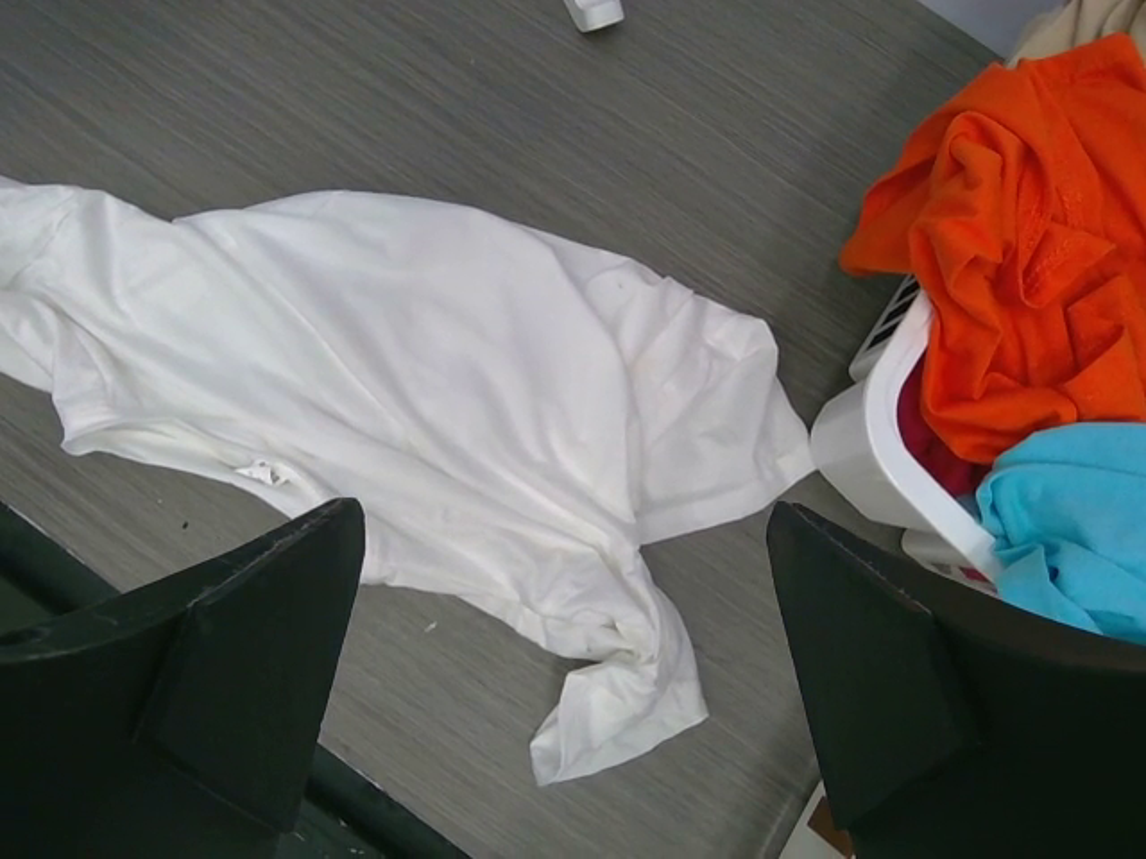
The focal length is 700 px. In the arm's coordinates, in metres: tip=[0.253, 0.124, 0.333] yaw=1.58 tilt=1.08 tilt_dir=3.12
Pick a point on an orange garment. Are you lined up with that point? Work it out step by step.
Orange garment: pixel (1012, 197)
Going straight down, the gripper lands at: (538, 553)
Gap right in the image ≈ 0.214 m
Gap up in the image ≈ 0.160 m
Image right, in the arm's axes = (cos(yaw), sin(yaw)) = (cos(1.58), sin(1.58)) = (-0.009, 1.000)
Image up, in the arm's axes = (-sin(yaw), cos(yaw)) = (-1.000, -0.009)
Move = gap right × image right + gap up × image up = 0.214 × (-0.009, 1.000) + 0.160 × (-1.000, -0.009) = (-0.162, 0.213) m
New position = tip + move = (0.253, 0.124) + (-0.162, 0.213) = (0.091, 0.337) m
Length of the move = √((-0.162)² + 0.213²) = 0.268 m
Lined up (within 0.02 m)? 0.268 ≥ 0.02, so no
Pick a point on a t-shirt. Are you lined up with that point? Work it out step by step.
T-shirt: pixel (530, 407)
Going straight down, the gripper lands at: (538, 553)
Gap right in the image ≈ -0.006 m
Gap up in the image ≈ 0.093 m
Image right, in the arm's axes = (cos(yaw), sin(yaw)) = (cos(1.58), sin(1.58)) = (-0.009, 1.000)
Image up, in the arm's axes = (-sin(yaw), cos(yaw)) = (-1.000, -0.009)
Move = gap right × image right + gap up × image up = -0.006 × (-0.009, 1.000) + 0.093 × (-1.000, -0.009) = (-0.093, -0.007) m
New position = tip + move = (0.253, 0.124) + (-0.093, -0.007) = (0.160, 0.117) m
Length of the move = √((-0.093)² + (-0.007)²) = 0.093 m
Lined up (within 0.02 m)? 0.093 ≥ 0.02, so no
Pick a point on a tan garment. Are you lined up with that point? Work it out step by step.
Tan garment: pixel (1060, 36)
Going straight down, the gripper lands at: (538, 553)
Gap right in the image ≈ 0.273 m
Gap up in the image ≈ 0.272 m
Image right, in the arm's axes = (cos(yaw), sin(yaw)) = (cos(1.58), sin(1.58)) = (-0.009, 1.000)
Image up, in the arm's axes = (-sin(yaw), cos(yaw)) = (-1.000, -0.009)
Move = gap right × image right + gap up × image up = 0.273 × (-0.009, 1.000) + 0.272 × (-1.000, -0.009) = (-0.274, 0.271) m
New position = tip + move = (0.253, 0.124) + (-0.274, 0.271) = (-0.021, 0.395) m
Length of the move = √((-0.274)² + 0.271²) = 0.385 m
Lined up (within 0.02 m)? 0.385 ≥ 0.02, so no
